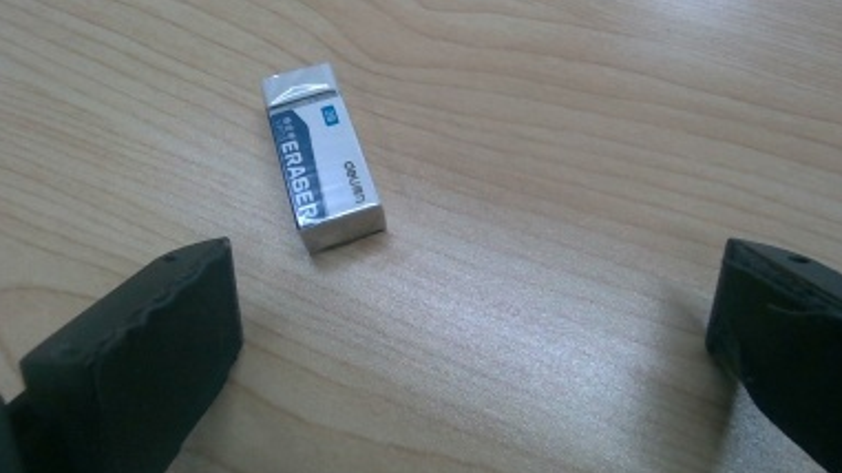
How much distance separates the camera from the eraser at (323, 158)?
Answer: ~10 cm.
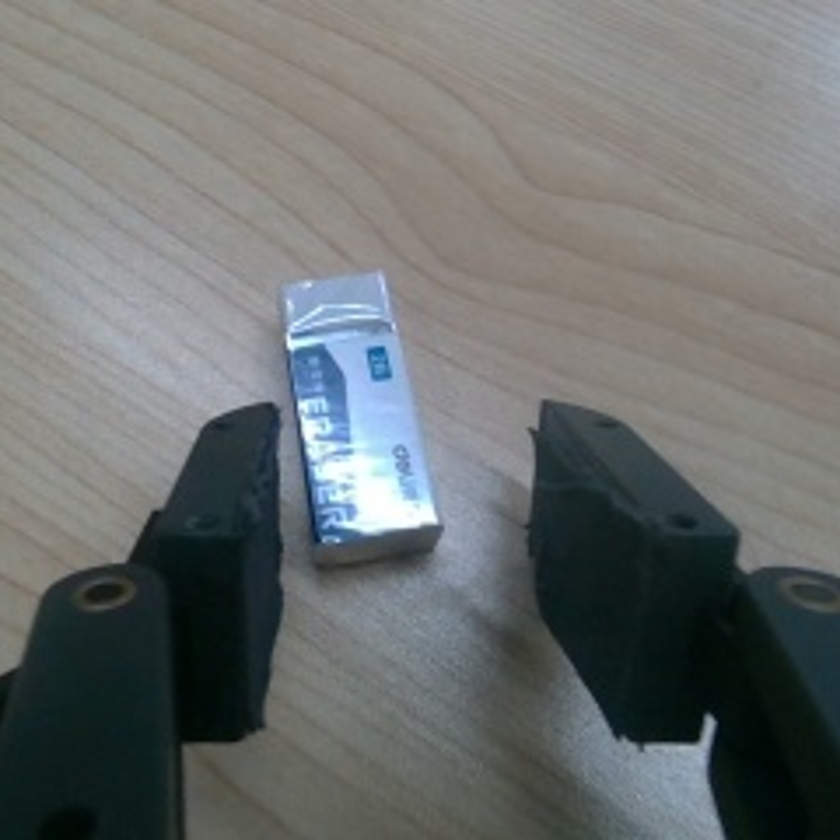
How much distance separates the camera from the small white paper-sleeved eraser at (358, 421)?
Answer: ~11 cm.
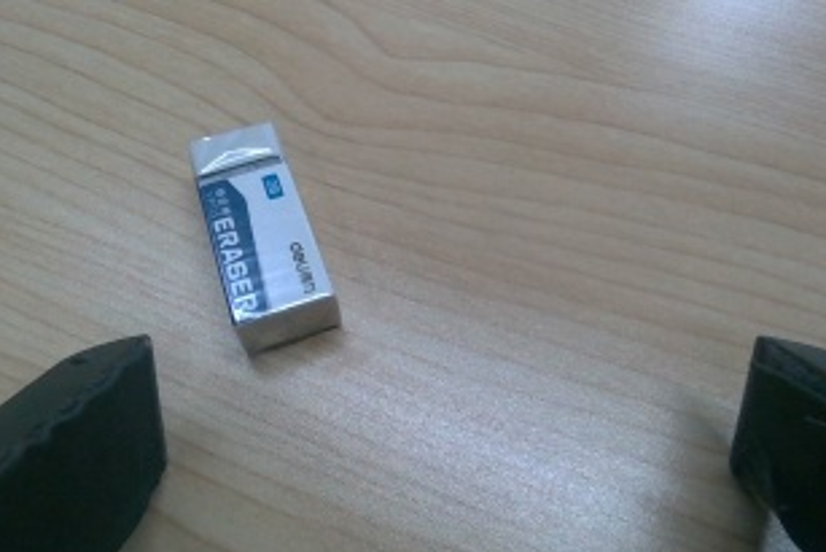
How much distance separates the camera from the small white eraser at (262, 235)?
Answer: ~10 cm.
